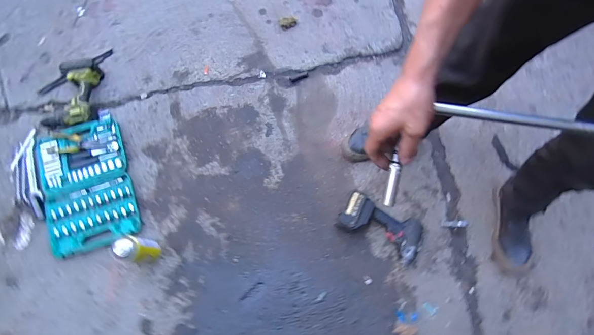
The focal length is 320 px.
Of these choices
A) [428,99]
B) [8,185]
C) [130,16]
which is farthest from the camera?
[130,16]

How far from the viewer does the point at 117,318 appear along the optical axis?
894 mm

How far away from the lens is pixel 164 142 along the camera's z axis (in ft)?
3.47

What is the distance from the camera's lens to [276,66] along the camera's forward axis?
117.1 centimetres

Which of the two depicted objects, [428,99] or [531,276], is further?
[531,276]

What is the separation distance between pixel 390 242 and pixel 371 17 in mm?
859

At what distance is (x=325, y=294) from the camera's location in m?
0.94

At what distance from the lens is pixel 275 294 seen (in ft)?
3.07

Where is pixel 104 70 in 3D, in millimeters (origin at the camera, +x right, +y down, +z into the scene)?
(-675, -339, 1136)

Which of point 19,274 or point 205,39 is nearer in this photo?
point 19,274

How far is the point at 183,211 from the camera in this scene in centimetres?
99.3

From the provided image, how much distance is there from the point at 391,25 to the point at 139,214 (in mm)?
1123

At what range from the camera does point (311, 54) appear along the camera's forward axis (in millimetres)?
1189

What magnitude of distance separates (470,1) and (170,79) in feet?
3.37

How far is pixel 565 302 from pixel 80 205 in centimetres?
147.3

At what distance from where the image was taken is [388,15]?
1269 mm

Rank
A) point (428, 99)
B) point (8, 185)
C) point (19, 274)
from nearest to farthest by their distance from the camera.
point (428, 99) → point (19, 274) → point (8, 185)

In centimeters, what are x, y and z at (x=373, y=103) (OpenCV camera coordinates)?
(27.4, -22.7, 114.8)

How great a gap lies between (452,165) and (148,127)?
1018 mm

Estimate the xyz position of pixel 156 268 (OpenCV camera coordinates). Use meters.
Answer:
(-0.408, 0.292, 0.937)

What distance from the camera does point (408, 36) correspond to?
126.2 centimetres

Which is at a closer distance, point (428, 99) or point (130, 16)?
point (428, 99)

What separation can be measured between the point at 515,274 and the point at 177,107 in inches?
46.94
